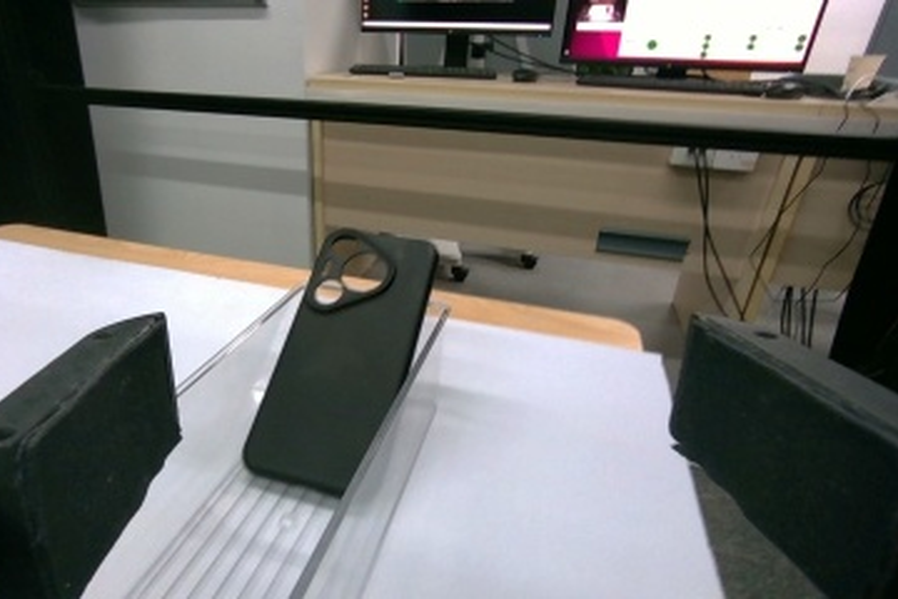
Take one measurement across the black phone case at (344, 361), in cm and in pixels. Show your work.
Real span ≈ 15.9 cm
Endpoints: (297, 483), (393, 237)
Span in pixels = sqrt((393 - 297)^2 + (483 - 237)^2) = 264 px
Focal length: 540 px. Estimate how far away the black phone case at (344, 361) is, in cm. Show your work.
Distance from the camera = focal length * real span / span in pixels = 540 * 15.9 / 264 = 32.5 cm
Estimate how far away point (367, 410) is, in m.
0.29
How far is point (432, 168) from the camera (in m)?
1.48
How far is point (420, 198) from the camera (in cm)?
153.3
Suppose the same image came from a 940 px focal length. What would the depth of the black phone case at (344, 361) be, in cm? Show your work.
Distance from the camera = focal length * real span / span in pixels = 940 * 15.9 / 264 = 56.6 cm
